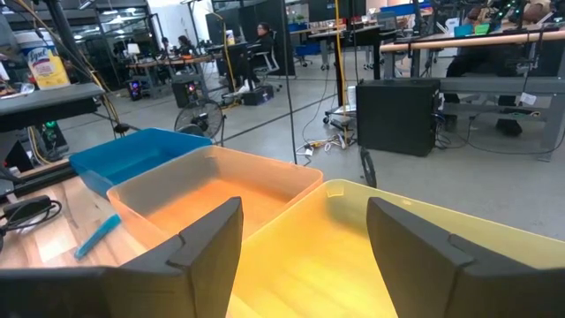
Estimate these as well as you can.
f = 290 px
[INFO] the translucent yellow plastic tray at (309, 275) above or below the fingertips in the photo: below
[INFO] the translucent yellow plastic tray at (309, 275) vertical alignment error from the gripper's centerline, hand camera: 16.0cm down
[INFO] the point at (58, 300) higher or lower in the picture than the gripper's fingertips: lower
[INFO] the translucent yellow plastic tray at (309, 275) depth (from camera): 29.7cm
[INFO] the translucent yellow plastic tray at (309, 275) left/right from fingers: 2.0cm to the right
